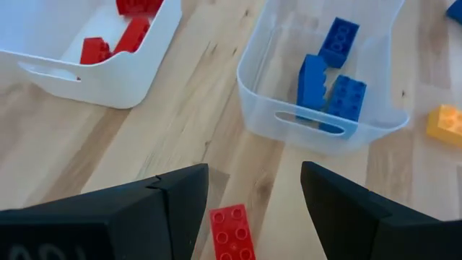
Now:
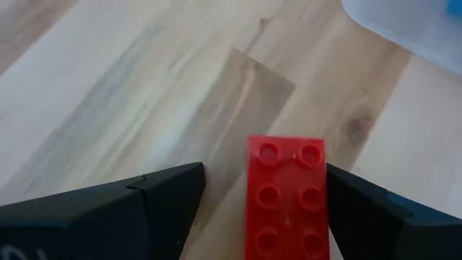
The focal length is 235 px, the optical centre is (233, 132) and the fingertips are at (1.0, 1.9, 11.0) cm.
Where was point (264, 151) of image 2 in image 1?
[217, 217]
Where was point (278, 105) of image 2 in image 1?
[222, 189]
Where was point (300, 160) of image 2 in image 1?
[232, 217]
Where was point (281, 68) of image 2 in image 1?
[221, 167]
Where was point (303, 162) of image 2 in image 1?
[234, 218]
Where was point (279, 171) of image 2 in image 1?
[224, 224]
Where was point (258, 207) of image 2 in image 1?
[218, 244]
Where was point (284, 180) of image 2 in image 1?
[227, 228]
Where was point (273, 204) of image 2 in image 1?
[225, 241]
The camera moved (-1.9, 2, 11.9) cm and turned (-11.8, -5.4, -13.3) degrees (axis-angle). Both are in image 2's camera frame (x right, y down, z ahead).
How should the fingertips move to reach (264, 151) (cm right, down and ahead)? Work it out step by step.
Same point in image 1: (217, 217)
Lens distortion: small
With the camera's turn undone = (217, 217) rotated by (11.8, 5.4, 13.3) degrees = (227, 162)
Parallax in x = 227 - 264 = -37 px
Pixels from centre = 227 - 233 = -6 px
Depth = (focal length * move right - pixels from centre * move ahead) / parallax = (235 * (-1.9) - (-6) * 11.9) / (-37) = (-446.5 - (-71.4)) / (-37) = -375.1 / (-37) = 10.1 cm
Right of the camera = (x - centre x) * depth / focal length = (264 - 233) * 10.1 / 235 = 1.3 cm
Down from the camera = (y - centre y) * depth / focal length = (151 - 132) * 10.1 / 235 = 0.8 cm
Offset = (right, down, depth) - fingertips = (1.3, 0.8, 10.1) - (1.0, 1.9, 11.0) = (0.3, -1.1, -0.9) cm
Would the fingertips close on that exact spot? maybe
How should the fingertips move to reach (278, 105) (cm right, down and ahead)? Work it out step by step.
Same point in image 1: (222, 189)
Lens distortion: small
With the camera's turn undone = (222, 189) rotated by (11.8, 5.4, 13.3) degrees = (237, 138)
Parallax in x = 237 - 278 = -41 px
Pixels from centre = 237 - 233 = 4 px
Depth = (focal length * move right - pixels from centre * move ahead) / parallax = (235 * (-1.9) - 4 * 11.9) / (-41) = (-446.5 - 47.6) / (-41) = -494.1 / (-41) = 12.1 cm
Right of the camera = (x - centre x) * depth / focal length = (278 - 233) * 12.1 / 235 = 2.3 cm
Down from the camera = (y - centre y) * depth / focal length = (105 - 132) * 12.1 / 235 = -1.4 cm
Offset = (right, down, depth) - fingertips = (2.3, -1.4, 12.1) - (1.0, 1.9, 11.0) = (1.3, -3.3, 1.1) cm
Would the fingertips close on that exact spot? no
